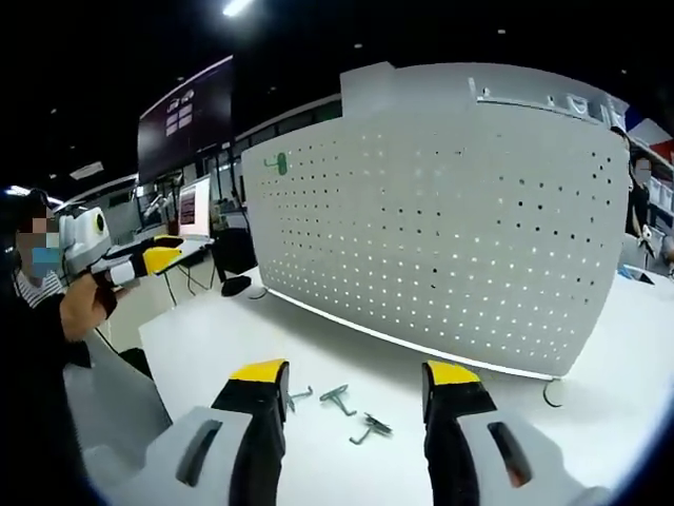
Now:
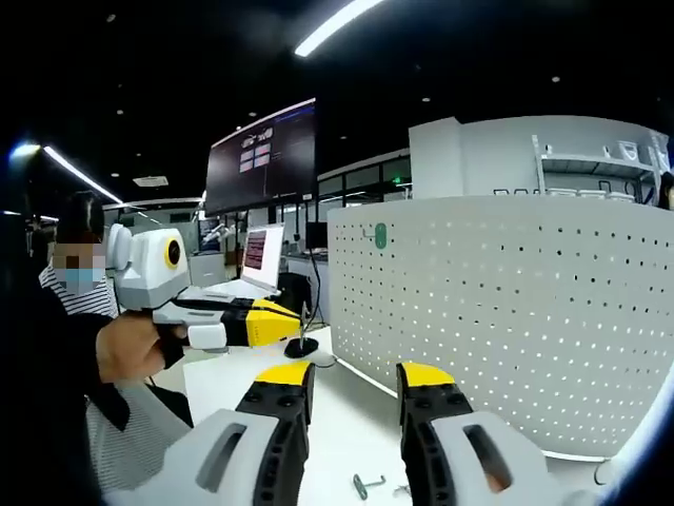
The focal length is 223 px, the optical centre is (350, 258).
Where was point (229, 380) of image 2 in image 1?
[177, 329]
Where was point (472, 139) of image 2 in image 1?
[406, 82]
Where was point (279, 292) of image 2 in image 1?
[213, 240]
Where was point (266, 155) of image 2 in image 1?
[189, 115]
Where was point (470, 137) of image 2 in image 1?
[404, 80]
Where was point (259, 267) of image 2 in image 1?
[193, 221]
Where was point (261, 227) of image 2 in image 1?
[191, 183]
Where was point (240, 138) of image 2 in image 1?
[165, 104]
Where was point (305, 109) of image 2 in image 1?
[224, 66]
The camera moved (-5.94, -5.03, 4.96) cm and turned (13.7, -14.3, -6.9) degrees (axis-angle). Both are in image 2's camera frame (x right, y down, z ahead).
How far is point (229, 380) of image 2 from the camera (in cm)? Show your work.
Same point in image 1: (177, 329)
Lens distortion: too large to triangulate
Depth ≈ 40.5 cm
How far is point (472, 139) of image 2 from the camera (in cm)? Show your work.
Same point in image 1: (406, 82)
Lens distortion: too large to triangulate
Depth ≈ 231.1 cm
